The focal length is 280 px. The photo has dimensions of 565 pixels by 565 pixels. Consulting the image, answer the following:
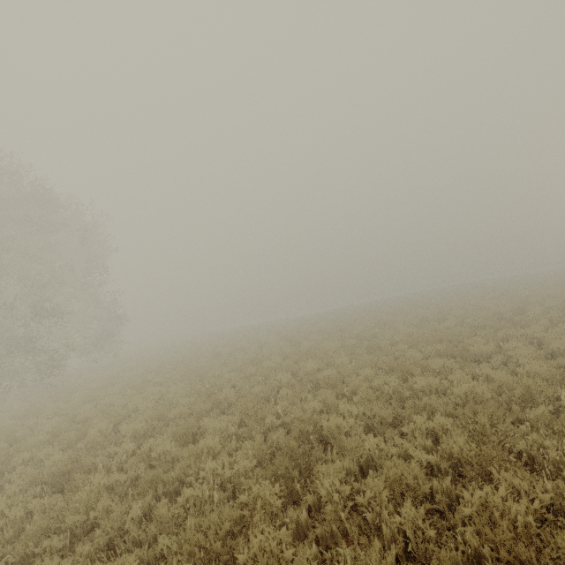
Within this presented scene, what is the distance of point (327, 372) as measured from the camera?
9.51m

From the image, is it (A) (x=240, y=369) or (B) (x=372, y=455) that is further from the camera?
(A) (x=240, y=369)

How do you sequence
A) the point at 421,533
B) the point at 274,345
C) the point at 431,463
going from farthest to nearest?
the point at 274,345
the point at 431,463
the point at 421,533

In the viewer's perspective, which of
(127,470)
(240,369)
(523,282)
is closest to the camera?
(127,470)

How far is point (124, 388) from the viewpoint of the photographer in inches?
575

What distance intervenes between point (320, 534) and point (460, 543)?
1.64m

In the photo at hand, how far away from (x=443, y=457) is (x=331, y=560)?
238 centimetres

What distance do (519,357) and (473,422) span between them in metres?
4.81

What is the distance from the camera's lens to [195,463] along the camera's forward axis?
563 cm

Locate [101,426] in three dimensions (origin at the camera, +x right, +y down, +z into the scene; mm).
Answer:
(-5418, 4311, 8438)

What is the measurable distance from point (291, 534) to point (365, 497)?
1173 mm

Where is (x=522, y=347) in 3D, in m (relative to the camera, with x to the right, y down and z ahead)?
(7.28, 1.97, 8.59)

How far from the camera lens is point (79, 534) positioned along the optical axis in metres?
4.74

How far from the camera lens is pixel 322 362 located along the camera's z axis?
12.2 m

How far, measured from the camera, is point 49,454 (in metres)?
7.74

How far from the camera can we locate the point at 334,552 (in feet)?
11.4

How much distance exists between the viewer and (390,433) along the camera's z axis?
572 cm

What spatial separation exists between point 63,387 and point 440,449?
71.5 ft

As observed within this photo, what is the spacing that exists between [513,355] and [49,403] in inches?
795

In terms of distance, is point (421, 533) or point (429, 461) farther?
point (429, 461)

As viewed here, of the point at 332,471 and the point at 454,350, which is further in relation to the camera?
the point at 454,350
